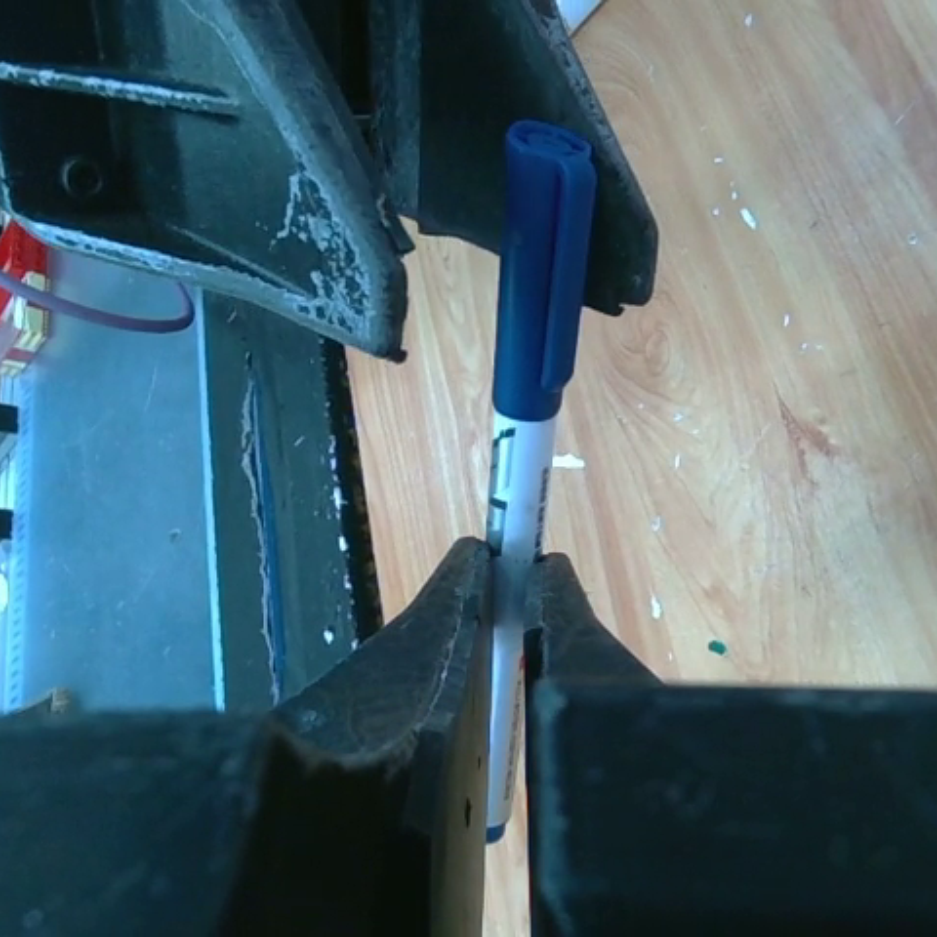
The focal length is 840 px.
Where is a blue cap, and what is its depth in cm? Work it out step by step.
Position in the image: (541, 252)
Endpoints: (501, 269), (585, 274)
Size in pixels = sqrt((585 - 501)^2 + (274 - 269)^2) = 84 px
Real size ≈ 1.0 cm
Depth = focal length * real size / size in pixels = 840 * 1.0 / 84 = 10.0 cm
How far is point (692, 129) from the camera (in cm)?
28.5
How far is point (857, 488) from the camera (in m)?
0.23
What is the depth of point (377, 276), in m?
0.11
